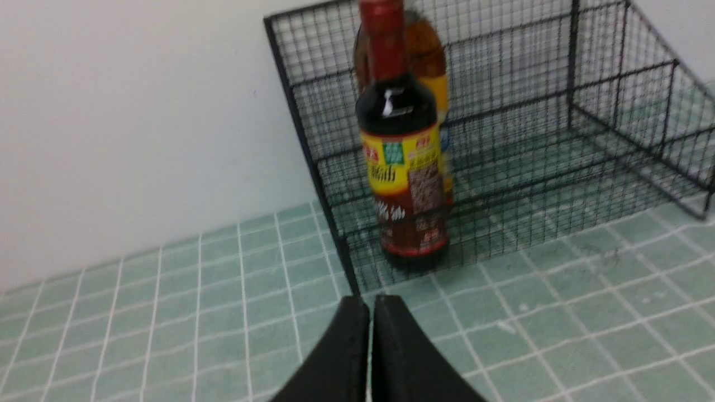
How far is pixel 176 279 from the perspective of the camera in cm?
57.5

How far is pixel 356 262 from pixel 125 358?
245 mm

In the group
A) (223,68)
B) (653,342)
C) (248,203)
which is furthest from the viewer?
(248,203)

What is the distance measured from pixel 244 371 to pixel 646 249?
0.395m

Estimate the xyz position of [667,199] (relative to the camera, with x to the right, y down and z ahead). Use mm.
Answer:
(328, -9, 541)

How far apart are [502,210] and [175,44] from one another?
39.0cm

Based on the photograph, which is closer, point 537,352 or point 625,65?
point 537,352

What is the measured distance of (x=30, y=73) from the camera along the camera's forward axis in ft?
1.600

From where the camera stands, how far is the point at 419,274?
510 mm

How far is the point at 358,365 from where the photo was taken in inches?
3.32

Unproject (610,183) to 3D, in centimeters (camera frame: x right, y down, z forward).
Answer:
(28.7, -2.7, 58.0)

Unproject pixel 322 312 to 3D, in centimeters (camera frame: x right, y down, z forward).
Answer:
(-3.6, 10.4, 49.5)

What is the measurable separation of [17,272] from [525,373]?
585mm

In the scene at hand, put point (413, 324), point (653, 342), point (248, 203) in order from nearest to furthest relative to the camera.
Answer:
point (413, 324) < point (653, 342) < point (248, 203)

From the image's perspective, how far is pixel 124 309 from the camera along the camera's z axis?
0.549 metres

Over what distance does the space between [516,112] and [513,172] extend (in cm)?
9.6

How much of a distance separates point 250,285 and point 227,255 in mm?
67

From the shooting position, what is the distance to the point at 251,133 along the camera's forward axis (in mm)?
585

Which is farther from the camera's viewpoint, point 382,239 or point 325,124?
point 325,124

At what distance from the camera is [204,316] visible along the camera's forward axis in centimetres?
51.9

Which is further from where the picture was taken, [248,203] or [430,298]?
[248,203]

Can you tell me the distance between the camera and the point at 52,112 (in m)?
0.515

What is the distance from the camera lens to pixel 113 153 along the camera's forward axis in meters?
0.558
